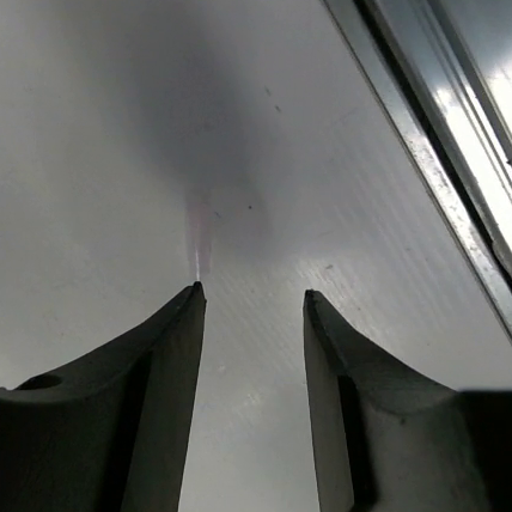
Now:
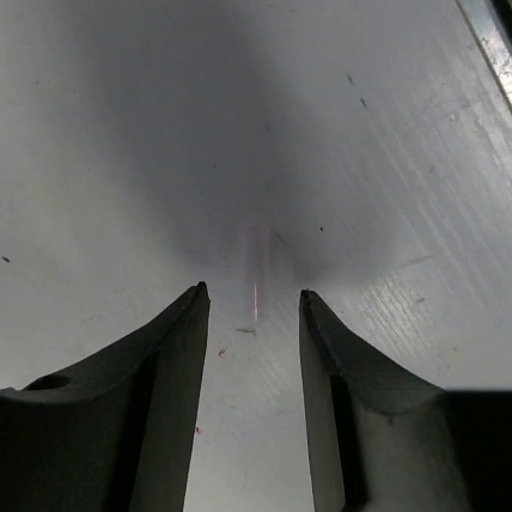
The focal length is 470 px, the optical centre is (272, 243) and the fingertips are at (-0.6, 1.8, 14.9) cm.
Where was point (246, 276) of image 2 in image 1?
[189, 246]
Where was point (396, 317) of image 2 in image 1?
[311, 281]
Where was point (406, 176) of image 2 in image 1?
[312, 166]
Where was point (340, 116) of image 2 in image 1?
[261, 119]
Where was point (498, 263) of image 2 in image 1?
[389, 238]
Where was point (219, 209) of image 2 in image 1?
[169, 192]
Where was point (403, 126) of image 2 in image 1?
[309, 127]
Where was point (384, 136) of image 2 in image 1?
[294, 135]
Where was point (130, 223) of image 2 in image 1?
[99, 202]
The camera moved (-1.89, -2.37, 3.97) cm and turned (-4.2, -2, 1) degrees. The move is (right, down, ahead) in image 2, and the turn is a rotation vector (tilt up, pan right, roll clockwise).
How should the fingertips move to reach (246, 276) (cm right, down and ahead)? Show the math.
Match in image 1: (189, 246)
Lens distortion: small
With the camera's turn undone = (189, 246) rotated by (4.2, 2, -1) degrees = (205, 213)
Parallax in y = 213 − 276 = -63 px
Pixels from centre = 213 − 243 = -30 px
Depth = (focal length × move down − pixels from centre × move ahead) / parallax = (470 × (-2.37) − (-30) × 3.97) / (-63) = (-1113.9 − (-119.1)) / (-63) = -994.8 / (-63) = 15.8 cm
Right of the camera = (x − centre x) × depth / focal length = (246 − 272) × 15.8 / 470 = -0.9 cm
Down from the camera = (y − centre y) × depth / focal length = (276 − 243) × 15.8 / 470 = 1.1 cm
From the fingertips = (right, down, depth) − fingertips = (-0.9, 1.1, 15.8) − (-0.6, 1.8, 14.9) = (-0.3, -0.7, 0.9) cm
If I closed now, would that point be between the fingertips? maybe
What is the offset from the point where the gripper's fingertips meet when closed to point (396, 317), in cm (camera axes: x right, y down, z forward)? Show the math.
Match in image 1: (311, 281)
Lens distortion: small
With the camera's turn undone = (311, 281) rotated by (4.2, 2, -1) degrees = (328, 246)
Parallax in y = 246 − 317 = -71 px
Pixels from centre = 246 − 243 = 3 px
Depth = (focal length × move down − pixels from centre × move ahead) / parallax = (470 × (-2.37) − 3 × 3.97) / (-71) = (-1113.9 − 11.91) / (-71) = -1125.81 / (-71) = 15.9 cm
Right of the camera = (x − centre x) × depth / focal length = (396 − 272) × 15.9 / 470 = 4.2 cm
Down from the camera = (y − centre y) × depth / focal length = (317 − 243) × 15.9 / 470 = 2.5 cm
From the fingertips = (right, down, depth) − fingertips = (4.2, 2.5, 15.9) − (-0.6, 1.8, 14.9) = (4.8, 0.7, 1.0) cm
If I closed now, would that point be between the fingertips? maybe
